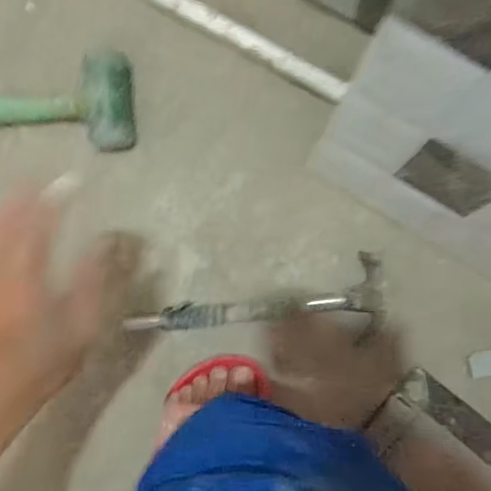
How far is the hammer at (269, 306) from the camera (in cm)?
48.6
